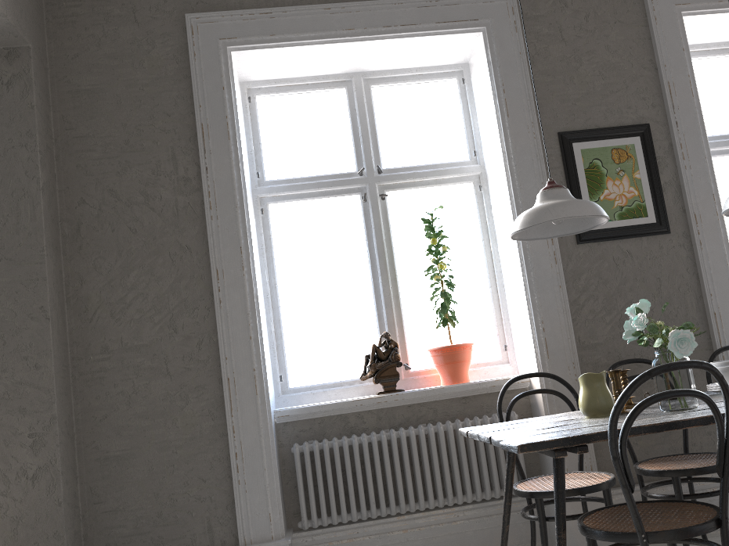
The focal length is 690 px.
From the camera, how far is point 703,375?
139 inches

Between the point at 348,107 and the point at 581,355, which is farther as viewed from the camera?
the point at 348,107

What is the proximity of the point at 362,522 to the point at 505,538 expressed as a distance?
2.99 ft

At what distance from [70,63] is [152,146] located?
1.96ft

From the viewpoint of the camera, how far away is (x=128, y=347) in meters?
3.38

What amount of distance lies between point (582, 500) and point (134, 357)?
2.20 meters

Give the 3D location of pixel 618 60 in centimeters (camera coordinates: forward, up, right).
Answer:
(379, 117, 140)

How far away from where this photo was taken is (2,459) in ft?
10.1

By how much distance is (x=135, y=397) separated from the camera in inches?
132

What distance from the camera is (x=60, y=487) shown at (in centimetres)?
307

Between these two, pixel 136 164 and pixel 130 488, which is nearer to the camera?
pixel 130 488

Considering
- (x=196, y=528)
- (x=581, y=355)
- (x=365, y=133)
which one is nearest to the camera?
(x=196, y=528)

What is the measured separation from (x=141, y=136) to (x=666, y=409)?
108 inches

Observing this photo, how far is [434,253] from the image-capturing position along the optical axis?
3.79 meters

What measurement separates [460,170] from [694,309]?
1481 millimetres

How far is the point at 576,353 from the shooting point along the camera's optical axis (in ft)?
11.4

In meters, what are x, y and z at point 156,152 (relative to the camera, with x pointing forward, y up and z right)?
(3.55, 0.61, -1.04)

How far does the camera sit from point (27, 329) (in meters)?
3.18

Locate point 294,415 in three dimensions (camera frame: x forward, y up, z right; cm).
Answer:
(354, -73, -35)

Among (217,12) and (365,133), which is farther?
(365,133)

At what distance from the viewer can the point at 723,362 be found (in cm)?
274

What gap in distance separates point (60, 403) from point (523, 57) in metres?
2.88

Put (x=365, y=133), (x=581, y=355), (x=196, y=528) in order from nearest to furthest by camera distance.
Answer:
1. (x=196, y=528)
2. (x=581, y=355)
3. (x=365, y=133)
